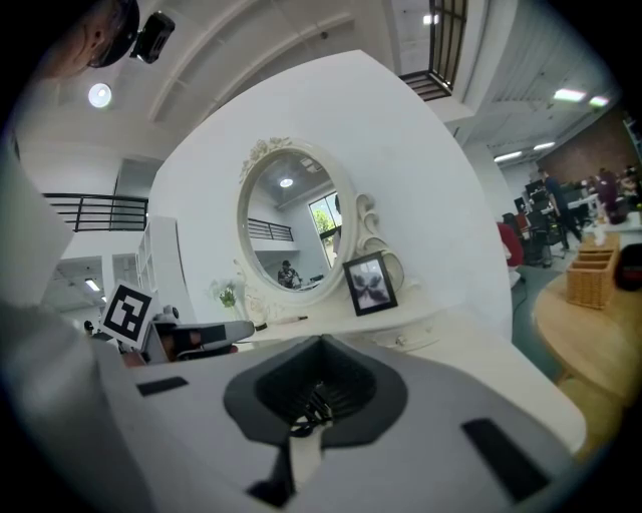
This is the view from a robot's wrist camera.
1. How much distance separates the camera from the spot at column 346, row 305?
Options: 7.1 inches | 18.1 inches | 11.3 inches
18.1 inches
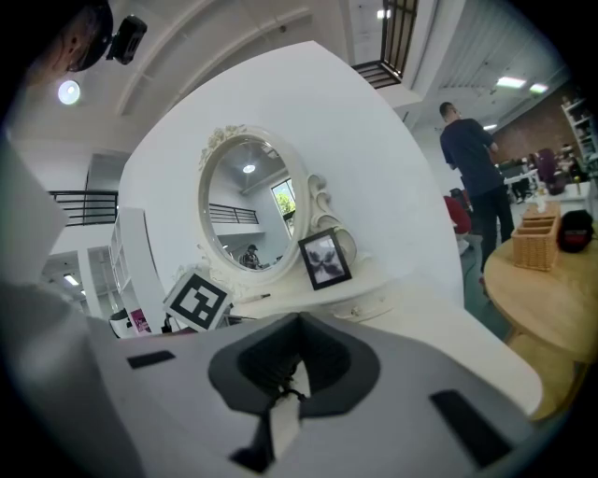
2. How much distance separates the camera from the spot at column 415, row 219?
Options: 26.7 inches | 4.2 inches | 14.4 inches | 7.7 inches
14.4 inches
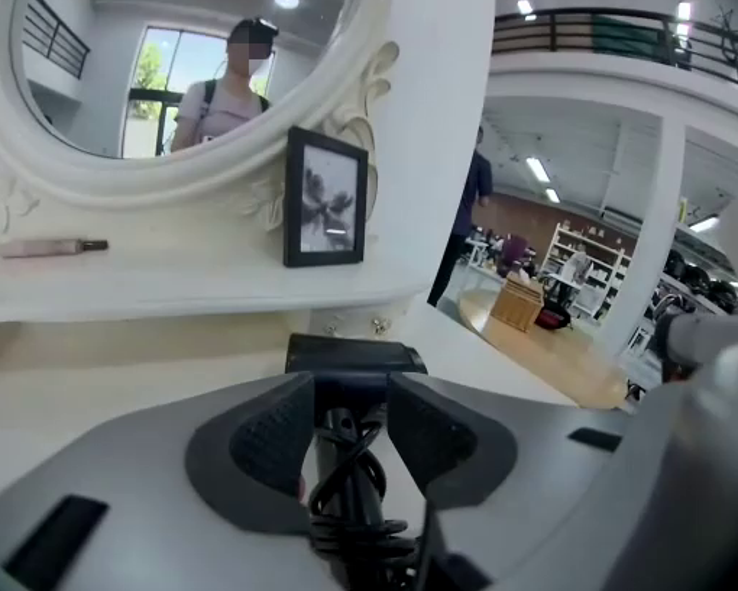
3. How much distance separates the camera from the spot at column 424, row 452?
Options: 0.7 inches | 1.5 inches | 3.1 inches
3.1 inches
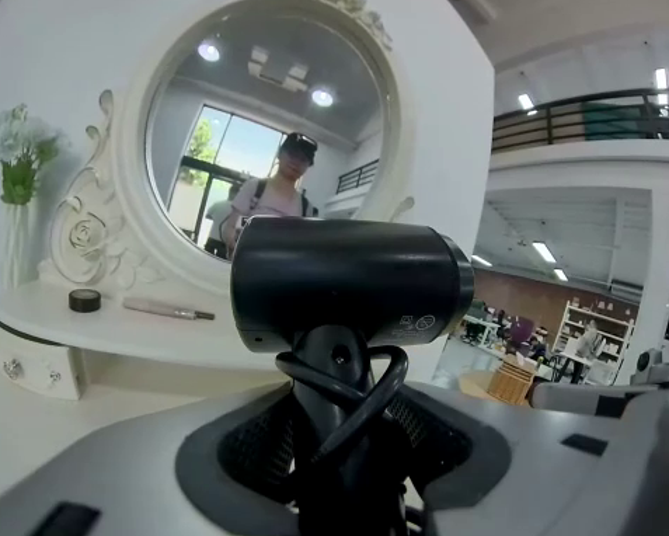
4. How much distance separates the camera from the spot at column 480, row 176?
Options: 6.2 inches | 24.1 inches | 12.2 inches
24.1 inches
